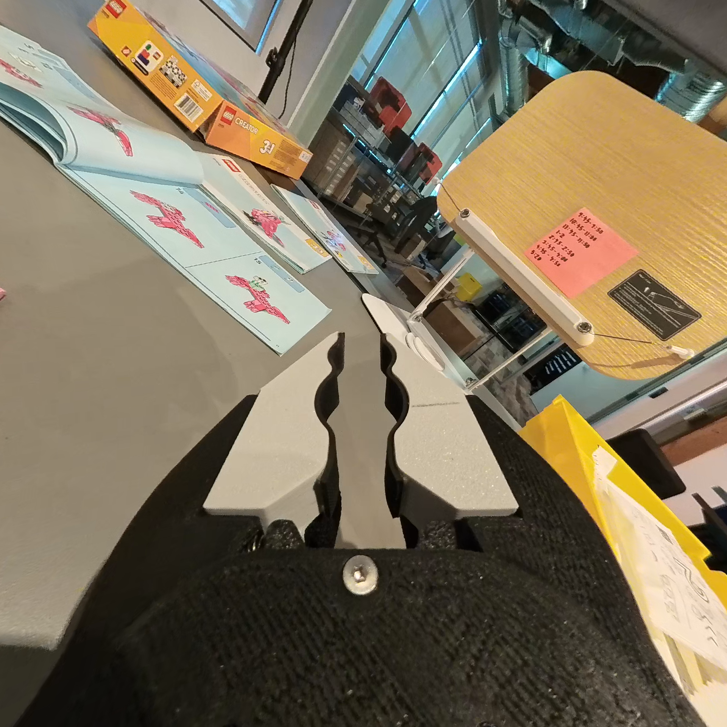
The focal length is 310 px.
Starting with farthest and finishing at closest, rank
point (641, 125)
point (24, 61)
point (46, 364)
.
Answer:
point (641, 125) > point (24, 61) > point (46, 364)

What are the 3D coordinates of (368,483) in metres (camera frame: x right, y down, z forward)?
(0.003, 0.082, 0.208)

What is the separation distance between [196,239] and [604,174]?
0.435 m

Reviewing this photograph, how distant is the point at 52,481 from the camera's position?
4.25 inches

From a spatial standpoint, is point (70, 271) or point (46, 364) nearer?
point (46, 364)

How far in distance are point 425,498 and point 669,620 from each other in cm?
21.9

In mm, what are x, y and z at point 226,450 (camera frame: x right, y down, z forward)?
(-35, 22, 77)

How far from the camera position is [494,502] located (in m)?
0.065

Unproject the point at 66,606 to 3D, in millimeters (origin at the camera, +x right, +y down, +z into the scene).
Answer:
(-90, 74, 92)

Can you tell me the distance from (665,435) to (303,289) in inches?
116.86

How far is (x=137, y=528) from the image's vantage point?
0.061 m

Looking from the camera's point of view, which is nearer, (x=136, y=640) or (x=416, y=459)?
(x=136, y=640)

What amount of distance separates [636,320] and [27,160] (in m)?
0.516

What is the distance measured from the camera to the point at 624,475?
0.339 meters

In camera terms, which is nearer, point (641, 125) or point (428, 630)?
point (428, 630)

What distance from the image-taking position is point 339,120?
3.278m

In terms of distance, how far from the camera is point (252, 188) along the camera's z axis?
0.423m

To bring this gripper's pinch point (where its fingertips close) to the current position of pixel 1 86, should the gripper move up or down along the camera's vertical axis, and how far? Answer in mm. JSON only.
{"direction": "up", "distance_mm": 165}

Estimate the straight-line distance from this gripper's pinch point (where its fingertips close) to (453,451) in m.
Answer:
0.087

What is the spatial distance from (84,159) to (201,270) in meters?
0.105

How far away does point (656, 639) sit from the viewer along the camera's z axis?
0.165 m

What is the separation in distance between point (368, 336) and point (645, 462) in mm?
2794

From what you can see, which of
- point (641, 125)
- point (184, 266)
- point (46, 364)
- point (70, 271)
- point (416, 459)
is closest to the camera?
point (416, 459)

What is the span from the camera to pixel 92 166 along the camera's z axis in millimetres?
227

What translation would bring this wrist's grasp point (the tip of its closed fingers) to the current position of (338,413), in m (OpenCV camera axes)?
(-0.019, 0.052, 0.083)

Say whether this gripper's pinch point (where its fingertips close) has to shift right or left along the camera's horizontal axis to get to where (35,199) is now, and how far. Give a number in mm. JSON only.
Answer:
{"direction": "left", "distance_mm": 194}

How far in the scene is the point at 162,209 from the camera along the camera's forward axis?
0.840ft
